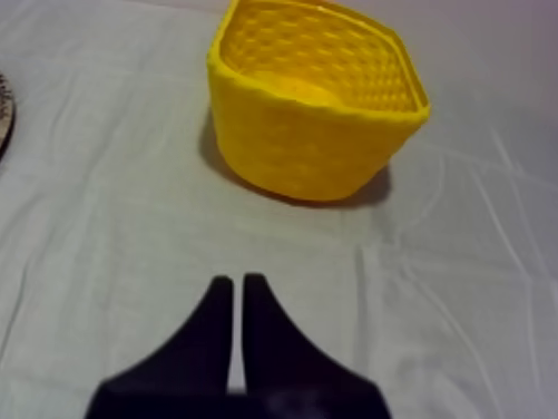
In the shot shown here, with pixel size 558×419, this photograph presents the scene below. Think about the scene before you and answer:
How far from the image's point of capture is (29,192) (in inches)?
11.97

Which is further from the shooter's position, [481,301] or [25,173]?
[481,301]

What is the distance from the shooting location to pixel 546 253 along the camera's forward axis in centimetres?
41.7

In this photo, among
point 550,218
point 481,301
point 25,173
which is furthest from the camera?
point 550,218

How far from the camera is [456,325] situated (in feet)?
1.061

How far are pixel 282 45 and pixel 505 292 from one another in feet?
1.141

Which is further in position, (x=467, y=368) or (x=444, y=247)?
(x=444, y=247)

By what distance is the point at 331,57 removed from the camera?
46.7cm

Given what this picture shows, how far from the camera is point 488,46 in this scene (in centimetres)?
60.2

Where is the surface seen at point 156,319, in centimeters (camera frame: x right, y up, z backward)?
(-7.9, -7.2, -26.8)

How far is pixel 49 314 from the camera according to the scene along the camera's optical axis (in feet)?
0.809

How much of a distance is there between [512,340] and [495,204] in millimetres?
173

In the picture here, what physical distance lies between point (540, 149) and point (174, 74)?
0.535 metres

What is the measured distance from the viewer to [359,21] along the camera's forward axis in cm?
43.4

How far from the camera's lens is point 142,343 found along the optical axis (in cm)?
25.3

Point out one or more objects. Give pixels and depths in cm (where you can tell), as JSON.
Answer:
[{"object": "yellow basket", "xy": [314, 150], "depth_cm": 31.5}, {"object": "banana", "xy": [297, 87]}]

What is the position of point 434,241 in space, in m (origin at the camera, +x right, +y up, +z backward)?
(0.144, -0.029, -0.381)

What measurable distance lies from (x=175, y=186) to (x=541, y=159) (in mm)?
523
